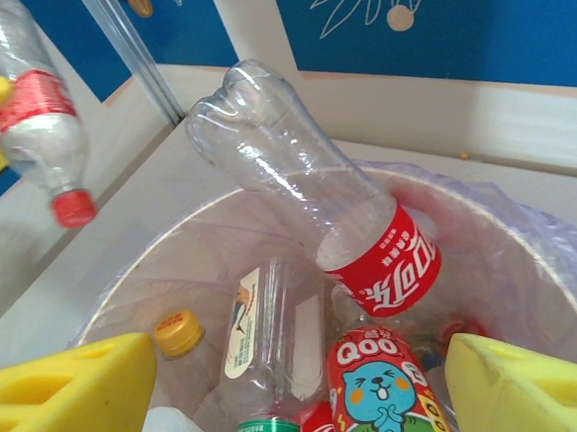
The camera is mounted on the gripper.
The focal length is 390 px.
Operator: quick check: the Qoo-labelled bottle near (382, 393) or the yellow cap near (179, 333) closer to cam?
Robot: I'd say the Qoo-labelled bottle.
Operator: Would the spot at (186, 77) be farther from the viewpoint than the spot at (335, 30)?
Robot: Yes
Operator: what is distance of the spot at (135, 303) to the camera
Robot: 24.9 cm from the camera.
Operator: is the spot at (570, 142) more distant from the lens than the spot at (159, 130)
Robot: No
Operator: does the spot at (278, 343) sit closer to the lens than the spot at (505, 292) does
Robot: No
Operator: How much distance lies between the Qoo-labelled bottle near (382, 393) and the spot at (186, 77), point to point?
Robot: I get 79.7 cm.
